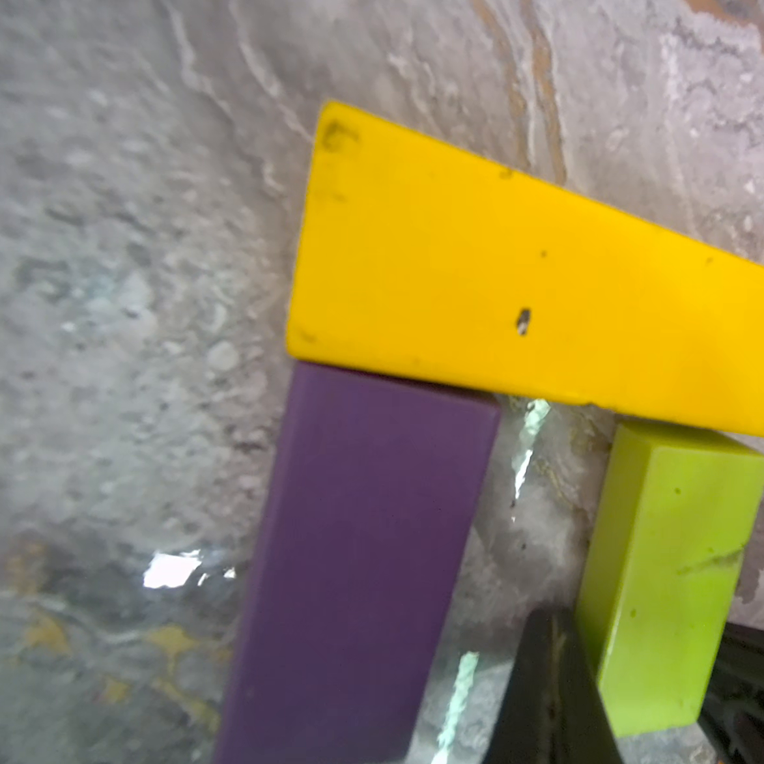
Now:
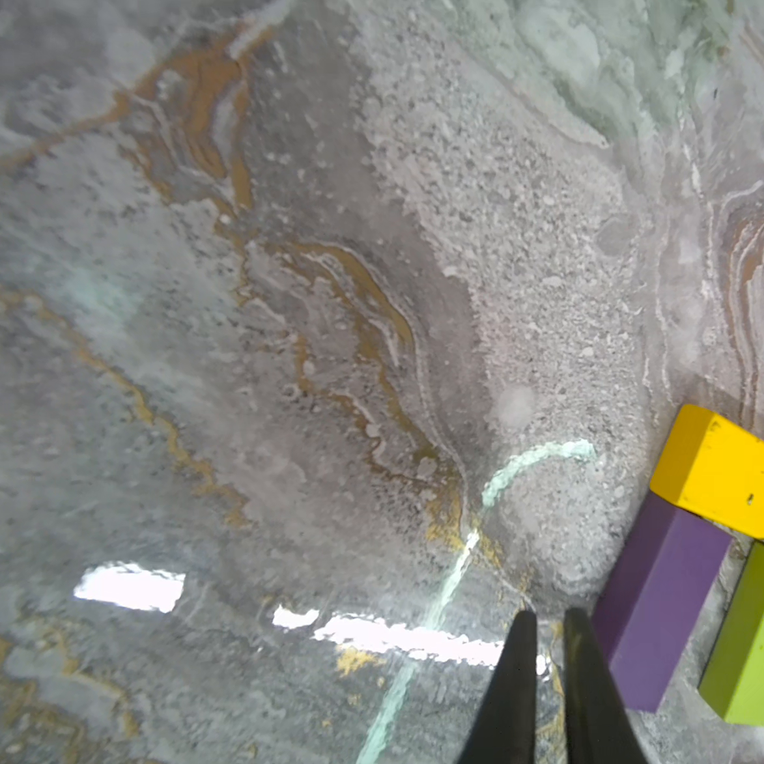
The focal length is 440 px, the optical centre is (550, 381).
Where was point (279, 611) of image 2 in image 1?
out of view
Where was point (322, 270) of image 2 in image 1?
out of view
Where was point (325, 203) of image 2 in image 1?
out of view
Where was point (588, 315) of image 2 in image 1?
out of view
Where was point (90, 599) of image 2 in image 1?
out of view
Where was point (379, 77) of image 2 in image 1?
out of view
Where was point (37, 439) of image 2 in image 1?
out of view
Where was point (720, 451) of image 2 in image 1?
[377, 203]
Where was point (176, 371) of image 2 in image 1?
out of view
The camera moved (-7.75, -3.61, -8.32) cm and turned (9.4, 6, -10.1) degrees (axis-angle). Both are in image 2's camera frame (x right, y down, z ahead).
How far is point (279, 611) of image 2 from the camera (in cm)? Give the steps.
Same point in image 1: out of view, so can't triangulate
Estimated depth ≈ 10.6 cm
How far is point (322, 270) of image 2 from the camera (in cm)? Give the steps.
Same point in image 1: out of view, so can't triangulate
Estimated depth ≈ 10.0 cm
